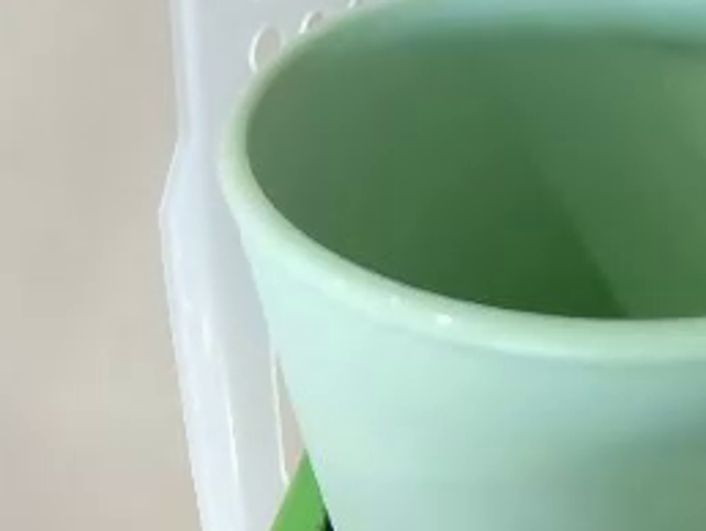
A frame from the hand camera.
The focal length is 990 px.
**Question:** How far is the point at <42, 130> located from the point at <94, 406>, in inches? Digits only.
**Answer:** 3.8

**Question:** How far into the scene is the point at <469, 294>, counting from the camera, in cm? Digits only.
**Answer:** 13.5

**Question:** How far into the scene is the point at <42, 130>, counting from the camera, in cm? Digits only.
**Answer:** 27.9

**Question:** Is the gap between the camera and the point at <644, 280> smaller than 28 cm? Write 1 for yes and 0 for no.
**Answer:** 1

